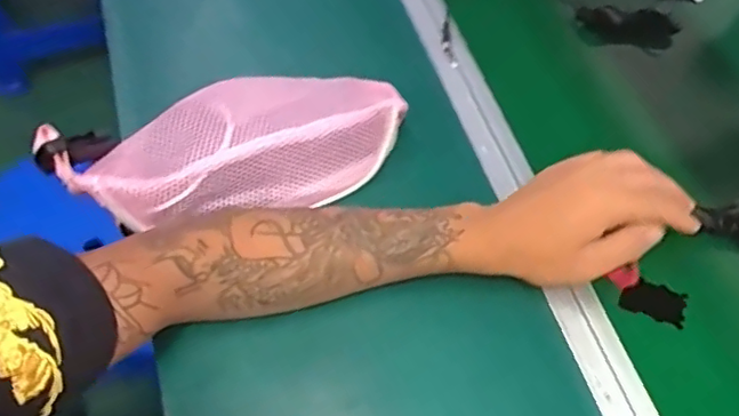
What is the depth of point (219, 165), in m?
0.510
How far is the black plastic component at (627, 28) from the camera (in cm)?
72.1
